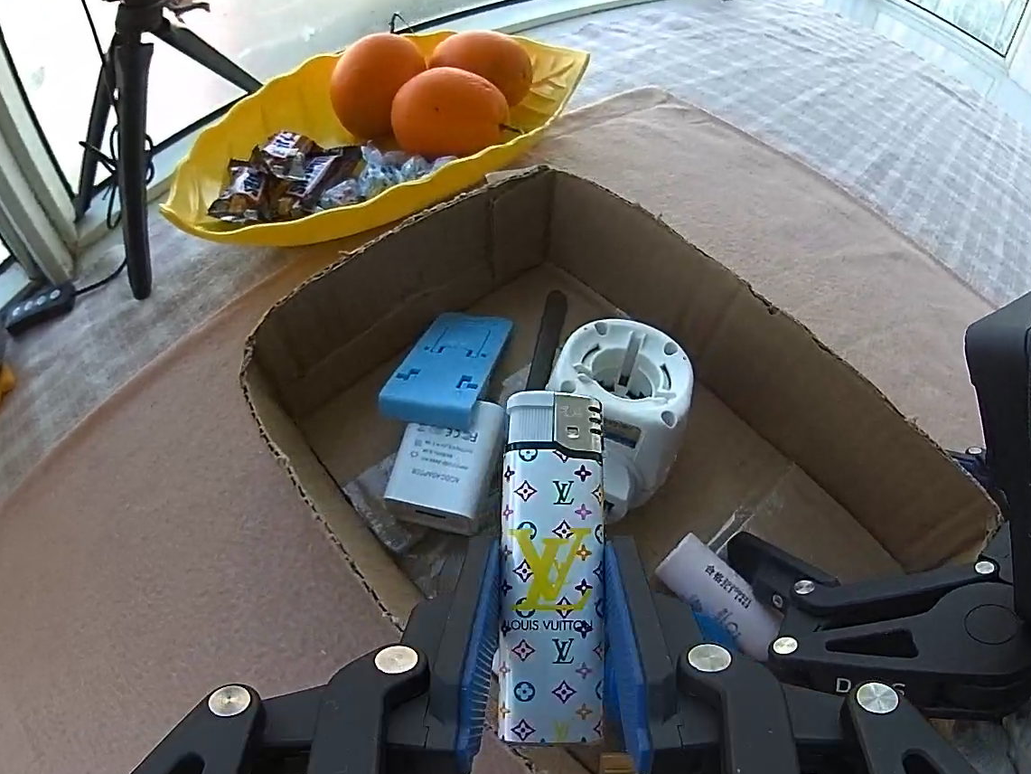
Sorting the image centre and the yellow dish located at (291, 206) by x descending, which comes first, the centre or the object? Answer: the centre
With two side-by-side cameras at this spot, which would have the smaller pixel offset between views: the white patterned lighter or the white charger? Answer: the white charger
Suppose a toy car drives from the cardboard box located at (753, 315) straight to the photo's left side. Does it have to cross the middle of the photo? Answer: yes
Raising the minimum range of a depth filter until one of the white charger or the white patterned lighter is dropped, which goes first? Answer: the white patterned lighter
